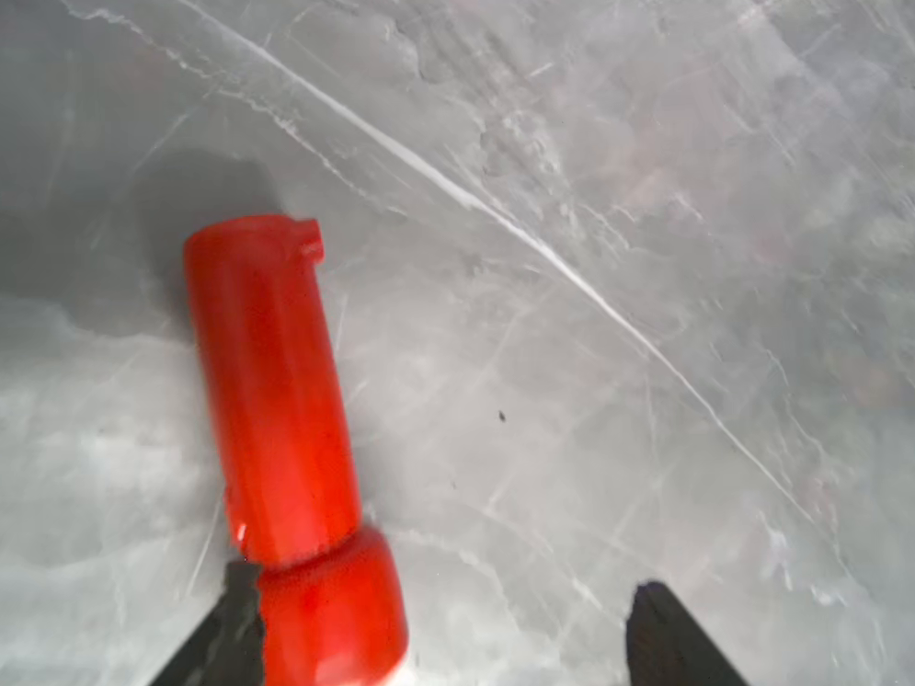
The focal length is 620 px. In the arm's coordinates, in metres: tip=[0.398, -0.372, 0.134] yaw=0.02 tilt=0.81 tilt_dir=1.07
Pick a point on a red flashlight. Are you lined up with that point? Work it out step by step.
Red flashlight: at (272, 396)
Where the gripper would land if lowered straight down: (328, 531)
Gap right in the image ≈ -0.015 m
Gap up in the image ≈ 0.031 m
Image right, in the arm's axes = (cos(yaw), sin(yaw)) = (cos(0.02), sin(0.02)) = (1.000, 0.020)
Image up, in the arm's axes = (-sin(yaw), cos(yaw)) = (-0.020, 1.000)
Move = gap right × image right + gap up × image up = -0.015 × (1.000, 0.020) + 0.031 × (-0.020, 1.000) = (-0.016, 0.031) m
Goal = tip + move = (0.398, -0.372) + (-0.016, 0.031) = (0.382, -0.341) m
Distance to move = √((-0.016)² + 0.031²) = 0.035 m
Lined up (within 0.02 m)? 0.035 ≥ 0.02, so no
